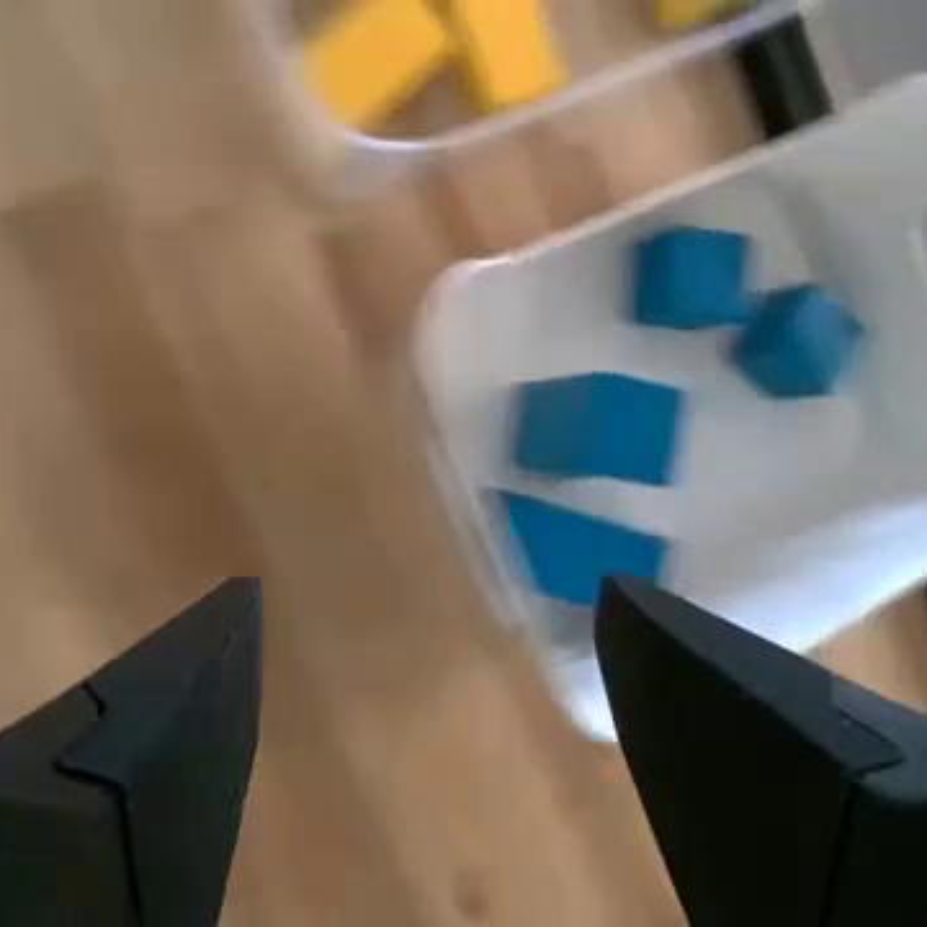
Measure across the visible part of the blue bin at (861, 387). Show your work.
Real span: about 16.6 cm
Opposite edges: (667, 189), (850, 623)
Span in the image = sqrt((850 - 667)^2 + (623 - 189)^2) = 471 px
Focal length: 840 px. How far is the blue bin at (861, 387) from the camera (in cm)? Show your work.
Depth = focal length * real span / span in the image = 840 * 16.6 / 471 = 29.6 cm
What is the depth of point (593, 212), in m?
0.308
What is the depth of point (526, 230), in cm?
30.1
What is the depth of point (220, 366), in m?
0.277
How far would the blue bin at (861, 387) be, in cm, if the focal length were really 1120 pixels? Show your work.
Depth = focal length * real span / span in the image = 1120 * 16.6 / 471 = 39.5 cm
